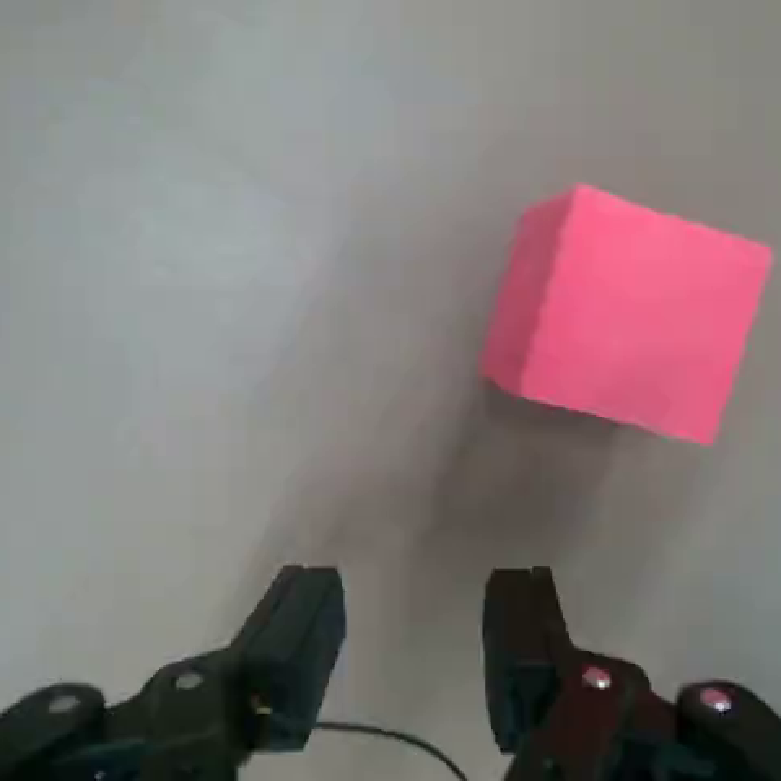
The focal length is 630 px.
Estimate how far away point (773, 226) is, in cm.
24.0
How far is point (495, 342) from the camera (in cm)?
21.3
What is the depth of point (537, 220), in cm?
19.7
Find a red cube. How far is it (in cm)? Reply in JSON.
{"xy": [627, 314], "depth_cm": 17.3}
